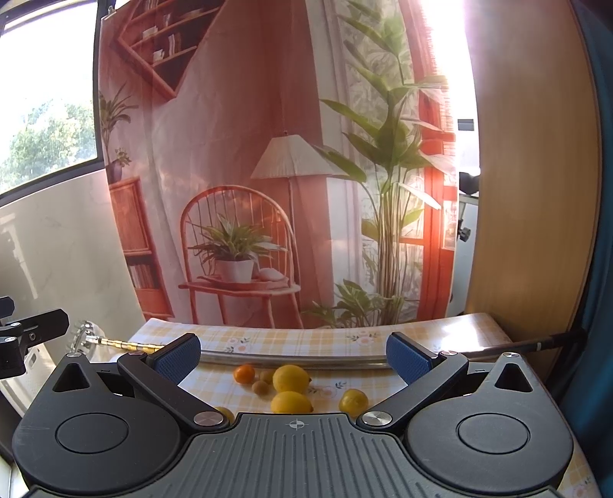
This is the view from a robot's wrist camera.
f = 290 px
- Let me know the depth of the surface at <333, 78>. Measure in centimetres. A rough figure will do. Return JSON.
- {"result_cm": 66}
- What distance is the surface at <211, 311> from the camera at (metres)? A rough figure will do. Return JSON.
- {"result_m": 1.07}
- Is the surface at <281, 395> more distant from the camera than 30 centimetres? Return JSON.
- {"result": true}
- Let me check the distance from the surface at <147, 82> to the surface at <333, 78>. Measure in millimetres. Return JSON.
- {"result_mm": 641}
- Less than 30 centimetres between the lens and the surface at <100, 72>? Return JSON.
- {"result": false}
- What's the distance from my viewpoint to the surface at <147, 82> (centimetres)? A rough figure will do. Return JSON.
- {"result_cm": 75}
